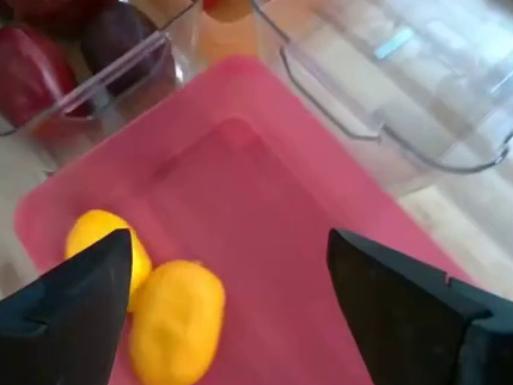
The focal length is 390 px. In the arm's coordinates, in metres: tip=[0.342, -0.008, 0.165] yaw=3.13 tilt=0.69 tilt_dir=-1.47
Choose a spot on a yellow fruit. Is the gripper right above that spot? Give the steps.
Yellow fruit: at (182, 298)
Going straight down, the gripper lands at: (240, 286)
Error right in the image ≈ -0.035 m
Error up in the image ≈ -0.009 m
Image right, in the arm's axes = (cos(yaw), sin(yaw)) = (cos(3.13), sin(3.13)) = (-1.000, 0.012)
Image up, in the arm's axes = (-sin(yaw), cos(yaw)) = (-0.012, -1.000)
Move = error right × image right + error up × image up = -0.035 × (-1.000, 0.012) + (-0.009) × (-0.012, -1.000) = (0.035, 0.009) m
Target = tip + move = (0.342, -0.008) + (0.035, 0.009) = (0.377, 0.001) m
Distance to move = √(0.035² + 0.009²) = 0.036 m
Lined up (within 0.02 m)? 0.036 ≥ 0.02, so no
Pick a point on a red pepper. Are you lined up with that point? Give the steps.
Red pepper: at (22, 72)
Going straight down, the gripper lands at: (240, 286)
Error right in the image ≈ -0.144 m
Error up in the image ≈ 0.136 m
Image right, in the arm's axes = (cos(yaw), sin(yaw)) = (cos(3.13), sin(3.13)) = (-1.000, 0.012)
Image up, in the arm's axes = (-sin(yaw), cos(yaw)) = (-0.012, -1.000)
Move = error right × image right + error up × image up = -0.144 × (-1.000, 0.012) + 0.136 × (-0.012, -1.000) = (0.142, -0.138) m
Target = tip + move = (0.342, -0.008) + (0.142, -0.138) = (0.484, -0.146) m
Distance to move = √(0.142² + (-0.138)²) = 0.198 m
Lined up (within 0.02 m)? 0.198 ≥ 0.02, so no
